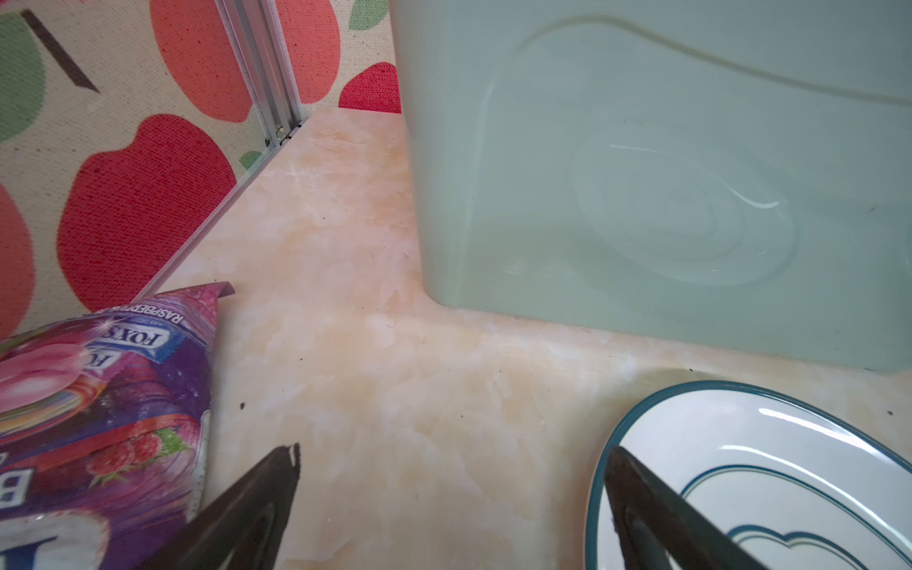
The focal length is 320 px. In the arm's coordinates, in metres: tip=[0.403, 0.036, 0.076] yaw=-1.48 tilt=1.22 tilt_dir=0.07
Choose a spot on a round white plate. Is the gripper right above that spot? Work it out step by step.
Round white plate: at (805, 491)
Going straight down, the gripper lands at: (444, 506)
Offset right in the picture ≈ 0.170 m
Offset up in the picture ≈ 0.005 m
Picture right, in the arm's axes = (cos(yaw), sin(yaw)) = (cos(-1.48), sin(-1.48)) = (0.091, -0.996)
Picture up, in the arm's axes = (-sin(yaw), cos(yaw)) = (0.996, 0.091)
Move = offset right × picture right + offset up × picture up = 0.170 × (0.091, -0.996) + 0.005 × (0.996, 0.091) = (0.020, -0.169) m
Goal = tip + move = (0.403, 0.036) + (0.020, -0.169) = (0.423, -0.133) m
Length of the move = √(0.020² + (-0.169)²) = 0.170 m
Lined up (within 0.02 m)? 0.170 ≥ 0.02, so no
